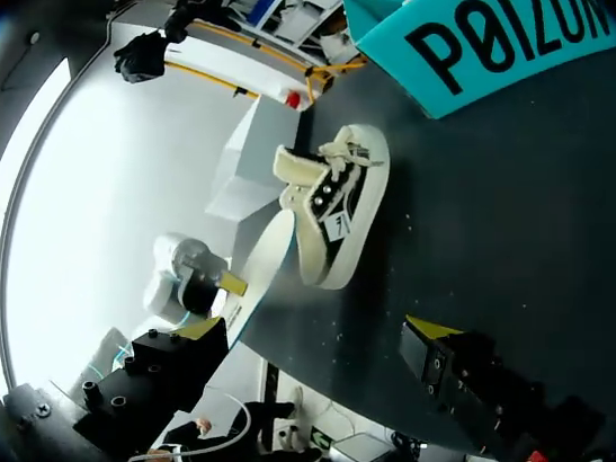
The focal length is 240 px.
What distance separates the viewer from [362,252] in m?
0.33

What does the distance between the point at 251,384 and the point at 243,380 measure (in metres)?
0.09

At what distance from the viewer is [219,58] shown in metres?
1.74

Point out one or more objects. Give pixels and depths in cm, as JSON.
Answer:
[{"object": "shoe", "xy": [336, 203], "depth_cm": 30.4}]

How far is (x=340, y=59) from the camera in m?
2.02

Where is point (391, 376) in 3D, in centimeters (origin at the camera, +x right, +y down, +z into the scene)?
(9.7, 17.1, 22.9)

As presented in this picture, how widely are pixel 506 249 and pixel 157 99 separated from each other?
7.326 feet

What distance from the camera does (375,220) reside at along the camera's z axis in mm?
325

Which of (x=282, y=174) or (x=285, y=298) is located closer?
(x=282, y=174)

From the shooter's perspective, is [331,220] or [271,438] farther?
[271,438]

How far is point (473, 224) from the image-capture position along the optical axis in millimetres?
202

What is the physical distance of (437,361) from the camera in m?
0.07

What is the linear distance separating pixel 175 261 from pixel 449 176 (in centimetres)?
47.8

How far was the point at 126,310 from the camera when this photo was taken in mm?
1126

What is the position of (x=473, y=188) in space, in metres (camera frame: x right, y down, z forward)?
(0.178, -0.047, 0.209)

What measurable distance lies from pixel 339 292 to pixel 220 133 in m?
1.81

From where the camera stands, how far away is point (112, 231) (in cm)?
116.9

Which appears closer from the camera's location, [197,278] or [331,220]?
[331,220]
